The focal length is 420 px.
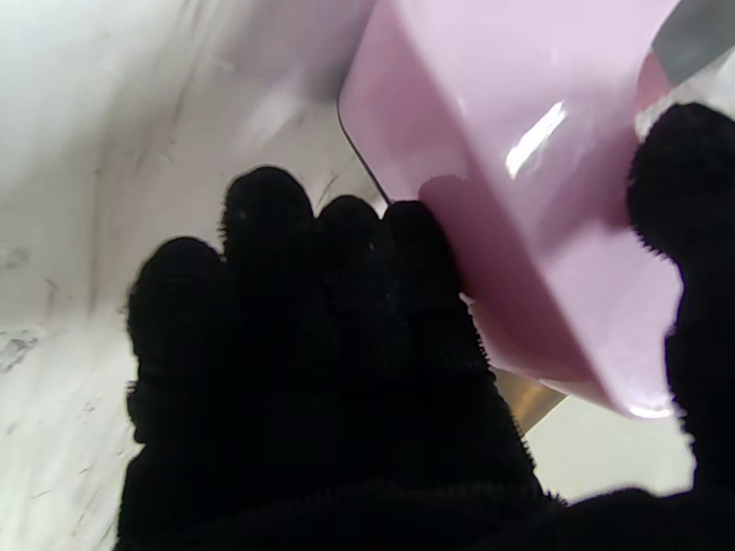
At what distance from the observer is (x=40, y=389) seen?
15.5cm

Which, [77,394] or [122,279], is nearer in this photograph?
[122,279]

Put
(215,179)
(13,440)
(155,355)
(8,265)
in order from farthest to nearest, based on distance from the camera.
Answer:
(13,440) → (215,179) → (8,265) → (155,355)

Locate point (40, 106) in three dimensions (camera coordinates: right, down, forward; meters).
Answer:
(-0.067, -0.035, 0.088)

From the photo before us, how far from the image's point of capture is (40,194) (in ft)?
0.336

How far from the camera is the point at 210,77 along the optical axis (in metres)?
0.107

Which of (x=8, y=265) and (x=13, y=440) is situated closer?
(x=8, y=265)

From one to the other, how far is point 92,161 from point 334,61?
7.3 centimetres

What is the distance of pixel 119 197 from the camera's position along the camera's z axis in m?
0.116

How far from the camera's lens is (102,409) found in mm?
196

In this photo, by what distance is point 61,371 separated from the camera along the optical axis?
0.156m

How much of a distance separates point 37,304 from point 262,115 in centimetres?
8.7

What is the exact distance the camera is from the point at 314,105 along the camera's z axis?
5.38 inches

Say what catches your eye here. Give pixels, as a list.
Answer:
- box (511, 138)

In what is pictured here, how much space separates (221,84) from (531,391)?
449mm

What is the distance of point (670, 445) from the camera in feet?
1.350

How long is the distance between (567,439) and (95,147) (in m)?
0.483

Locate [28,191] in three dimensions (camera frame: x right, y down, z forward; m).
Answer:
(-0.079, -0.020, 0.100)
